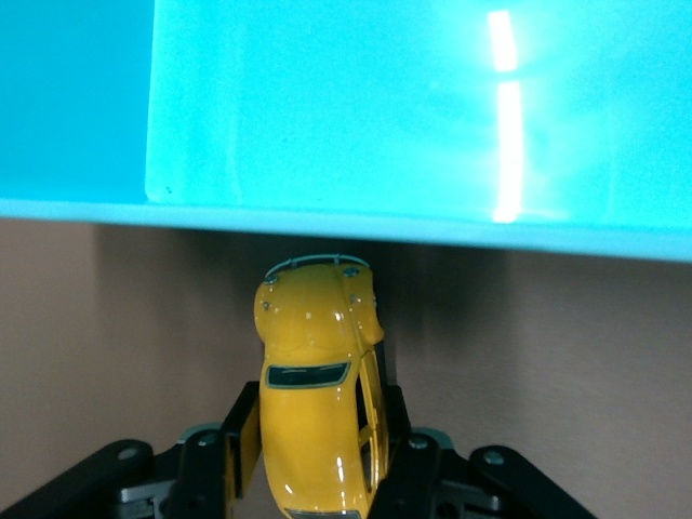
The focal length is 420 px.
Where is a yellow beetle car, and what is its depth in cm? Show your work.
Position in the image: (322, 422)
Endpoints: (259, 391), (381, 384)
Apparent size = sqrt((381 - 259)^2 + (391 - 384)^2) = 122 px
Physical size ≈ 4.1 cm
Distance from the camera = focal length * physical size / apparent size = 420 * 4.1 / 122 = 14.1 cm
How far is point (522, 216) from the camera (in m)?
0.161
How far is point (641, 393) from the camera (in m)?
0.154
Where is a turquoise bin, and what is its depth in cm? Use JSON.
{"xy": [522, 123], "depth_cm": 16.0}
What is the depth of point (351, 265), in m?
0.156
